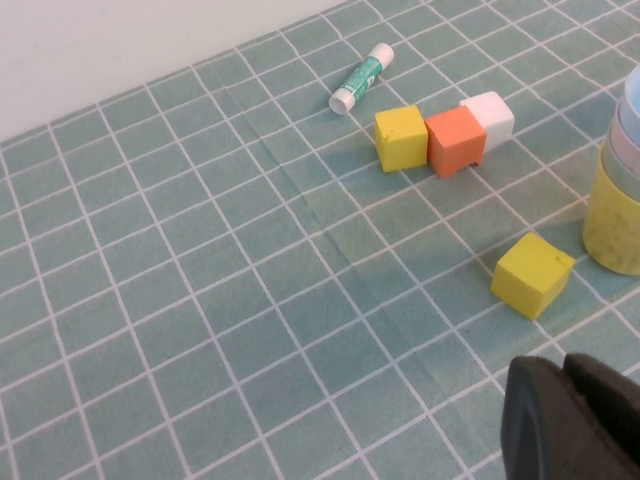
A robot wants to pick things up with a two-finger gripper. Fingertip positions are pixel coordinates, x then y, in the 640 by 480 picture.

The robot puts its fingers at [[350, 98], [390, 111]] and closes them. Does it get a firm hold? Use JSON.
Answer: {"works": false, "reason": "finger_hits_object"}

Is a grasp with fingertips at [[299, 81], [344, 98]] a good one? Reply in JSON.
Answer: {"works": false, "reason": "finger_hits_object"}

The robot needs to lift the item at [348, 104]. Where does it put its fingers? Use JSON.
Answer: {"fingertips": [[345, 76], [382, 90]]}

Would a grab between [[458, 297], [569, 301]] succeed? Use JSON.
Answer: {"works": false, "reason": "blocked"}

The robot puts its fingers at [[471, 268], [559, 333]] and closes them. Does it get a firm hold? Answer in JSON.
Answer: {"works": true}

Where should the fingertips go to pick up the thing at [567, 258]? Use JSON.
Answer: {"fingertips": [[500, 233], [563, 340]]}

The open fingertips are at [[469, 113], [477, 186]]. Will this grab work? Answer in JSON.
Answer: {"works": false, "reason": "blocked"}

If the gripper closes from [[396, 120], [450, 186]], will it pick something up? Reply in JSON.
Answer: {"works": true}

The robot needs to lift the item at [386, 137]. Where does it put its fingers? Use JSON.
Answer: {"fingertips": [[408, 184], [424, 114]]}

